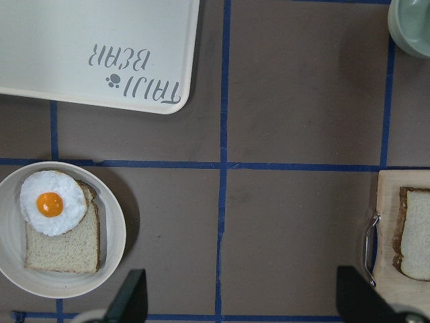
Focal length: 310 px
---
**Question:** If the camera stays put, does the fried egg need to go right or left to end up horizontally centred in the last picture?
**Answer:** right

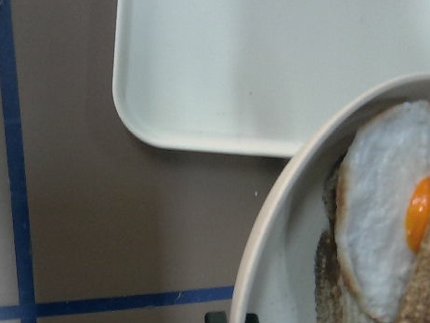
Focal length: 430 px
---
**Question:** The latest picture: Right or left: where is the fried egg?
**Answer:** right

